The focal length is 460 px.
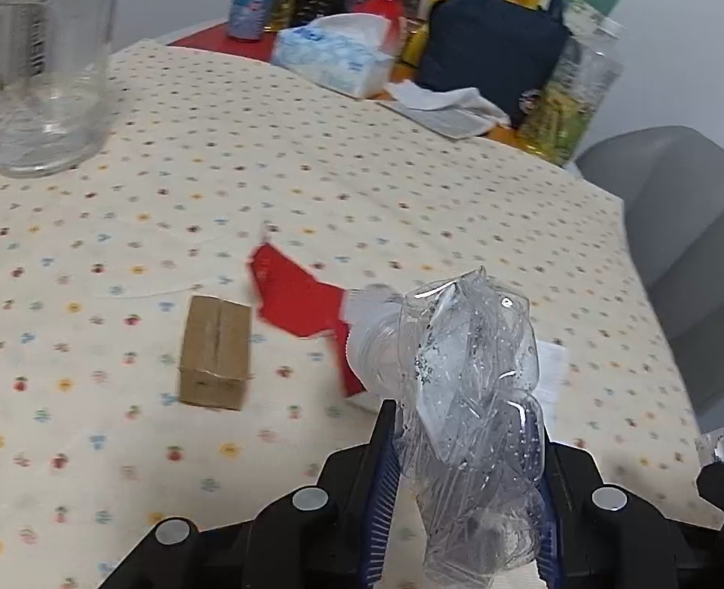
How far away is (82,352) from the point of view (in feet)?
0.674

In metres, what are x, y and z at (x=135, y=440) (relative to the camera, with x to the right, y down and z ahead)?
(-0.105, 0.063, 0.184)

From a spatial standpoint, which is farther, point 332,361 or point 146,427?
point 332,361

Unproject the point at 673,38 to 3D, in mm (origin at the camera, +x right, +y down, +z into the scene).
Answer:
(678, -603, 761)

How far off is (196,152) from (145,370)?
0.705 feet

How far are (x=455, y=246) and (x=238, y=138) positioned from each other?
0.217 meters

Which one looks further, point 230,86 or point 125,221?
point 230,86

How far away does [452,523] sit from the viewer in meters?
0.093

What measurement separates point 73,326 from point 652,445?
366 mm

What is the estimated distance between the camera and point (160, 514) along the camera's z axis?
0.538ft

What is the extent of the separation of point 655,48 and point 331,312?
1021 millimetres

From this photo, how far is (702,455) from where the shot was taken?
6.54 inches

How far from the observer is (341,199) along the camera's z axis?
1.193 ft

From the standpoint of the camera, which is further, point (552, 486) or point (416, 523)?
point (416, 523)

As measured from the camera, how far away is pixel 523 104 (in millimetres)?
630

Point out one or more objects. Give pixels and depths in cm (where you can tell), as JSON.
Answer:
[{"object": "torn red wrapper", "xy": [299, 296], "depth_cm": 26.7}, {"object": "small cardboard box", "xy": [216, 353], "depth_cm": 20.1}, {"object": "large clear water jug", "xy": [54, 25]}, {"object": "crushed clear plastic bottle", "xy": [465, 409]}, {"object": "dotted tablecloth", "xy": [80, 266], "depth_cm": 24.2}, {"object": "navy bag", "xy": [495, 40], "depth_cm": 58.5}]

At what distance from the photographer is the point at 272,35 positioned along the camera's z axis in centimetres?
68.5

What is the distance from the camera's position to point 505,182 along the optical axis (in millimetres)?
497
